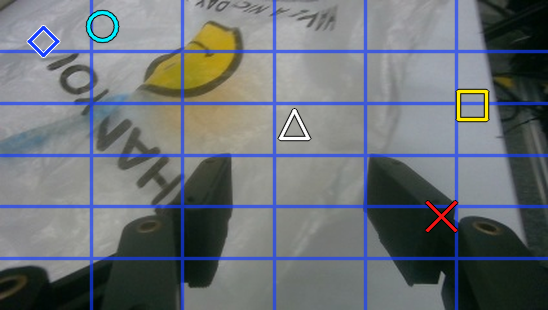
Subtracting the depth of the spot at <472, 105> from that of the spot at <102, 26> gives 3.4in.
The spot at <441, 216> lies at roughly 2.7in from the camera.
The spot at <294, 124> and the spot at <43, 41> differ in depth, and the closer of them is the spot at <294, 124>.
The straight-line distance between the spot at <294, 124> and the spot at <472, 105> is 5.5in.
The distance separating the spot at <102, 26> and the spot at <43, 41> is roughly 2.5in.
